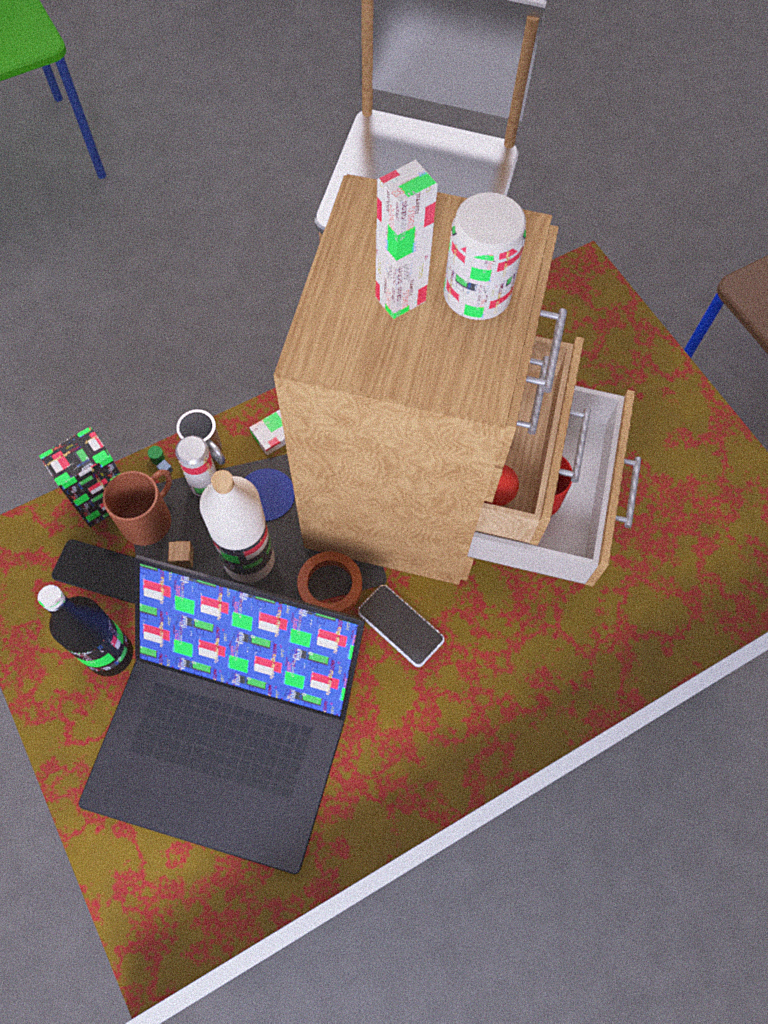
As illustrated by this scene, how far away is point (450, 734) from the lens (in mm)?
1397

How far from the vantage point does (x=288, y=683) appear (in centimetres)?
137.0

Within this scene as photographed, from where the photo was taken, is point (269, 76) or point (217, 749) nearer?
point (217, 749)

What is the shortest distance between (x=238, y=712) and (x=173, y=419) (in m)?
1.25

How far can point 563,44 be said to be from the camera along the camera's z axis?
3073 mm

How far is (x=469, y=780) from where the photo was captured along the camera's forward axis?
1.37 m

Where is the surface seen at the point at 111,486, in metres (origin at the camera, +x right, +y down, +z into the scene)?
(-0.449, -0.042, 1.447)

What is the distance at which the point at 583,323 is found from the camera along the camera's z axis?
1719 mm

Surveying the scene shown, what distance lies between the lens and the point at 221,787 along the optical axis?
1.35 m

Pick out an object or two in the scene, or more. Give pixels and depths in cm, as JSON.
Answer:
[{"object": "laptop", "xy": [226, 715], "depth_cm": 139.0}, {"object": "bottle", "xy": [237, 527], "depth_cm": 127.7}]

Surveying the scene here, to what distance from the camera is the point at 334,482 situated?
1243 mm

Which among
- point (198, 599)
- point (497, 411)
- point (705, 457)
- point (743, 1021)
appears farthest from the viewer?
point (743, 1021)

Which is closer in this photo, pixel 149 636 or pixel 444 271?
pixel 444 271

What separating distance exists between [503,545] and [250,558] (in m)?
0.40

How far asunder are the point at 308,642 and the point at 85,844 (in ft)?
1.49

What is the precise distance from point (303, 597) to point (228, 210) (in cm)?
172.0

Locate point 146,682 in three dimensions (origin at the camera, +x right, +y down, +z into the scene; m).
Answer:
(-0.381, 0.273, 1.409)

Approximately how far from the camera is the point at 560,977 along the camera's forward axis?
6.264ft
